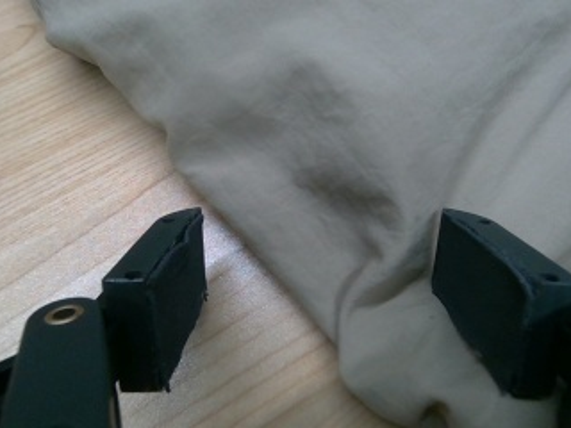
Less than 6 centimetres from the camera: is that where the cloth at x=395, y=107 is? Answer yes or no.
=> No
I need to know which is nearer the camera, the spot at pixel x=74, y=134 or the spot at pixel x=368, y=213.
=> The spot at pixel x=368, y=213
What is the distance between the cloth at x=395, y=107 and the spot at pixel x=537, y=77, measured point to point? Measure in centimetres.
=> 5.4 centimetres
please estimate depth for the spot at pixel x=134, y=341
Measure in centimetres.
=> 6.7 centimetres
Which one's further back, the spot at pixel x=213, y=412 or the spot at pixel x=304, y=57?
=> The spot at pixel x=304, y=57
